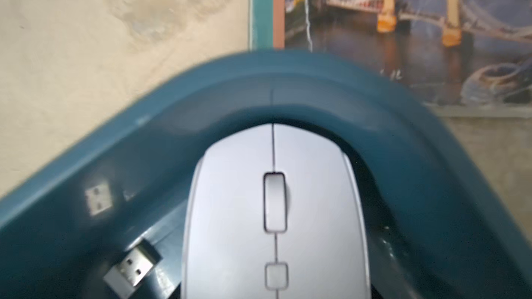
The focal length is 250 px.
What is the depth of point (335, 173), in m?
0.079
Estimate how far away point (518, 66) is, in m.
0.108
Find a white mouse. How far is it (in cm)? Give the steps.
Position in the image: (278, 288)
Edges: (183, 252), (366, 252)
Apparent size = 366 − 183 = 183 px
Physical size ≈ 5.3 cm
Depth = focal length × physical size ÷ apparent size = 250 × 5.3 ÷ 183 = 7.2 cm
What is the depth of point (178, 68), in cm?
12.6
